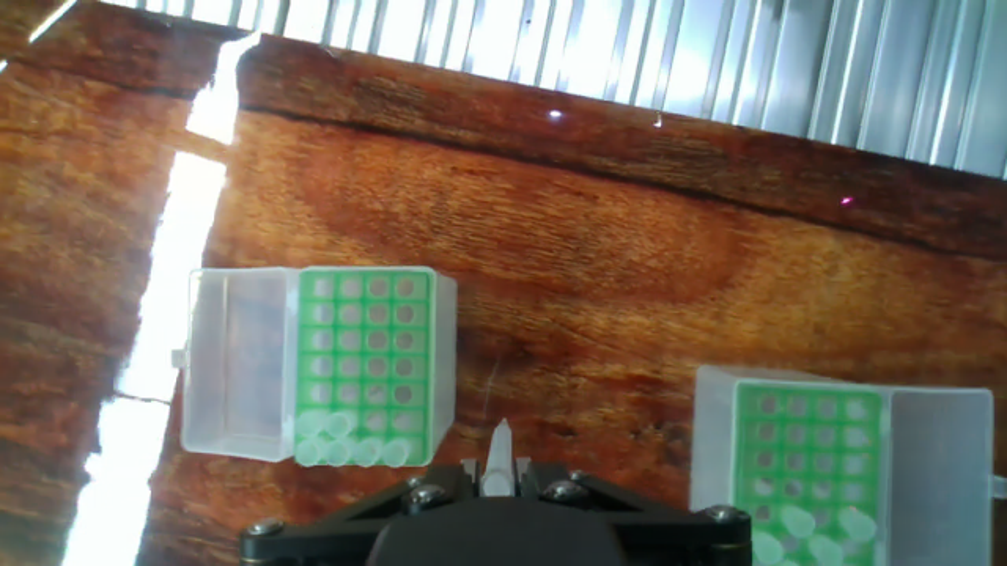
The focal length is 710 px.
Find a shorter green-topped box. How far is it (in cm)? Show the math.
Position in the image: (320, 360)
Edges: (317, 464), (321, 268)
Apparent size = √((321 − 317)² + (464 − 268)²) = 196 px
Physical size ≈ 12.2 cm
Distance from the camera = focal length × physical size / apparent size = 710 × 12.2 / 196 = 44.2 cm
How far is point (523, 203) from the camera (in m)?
0.582
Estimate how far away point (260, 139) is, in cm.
59.2
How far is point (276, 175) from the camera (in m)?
0.590
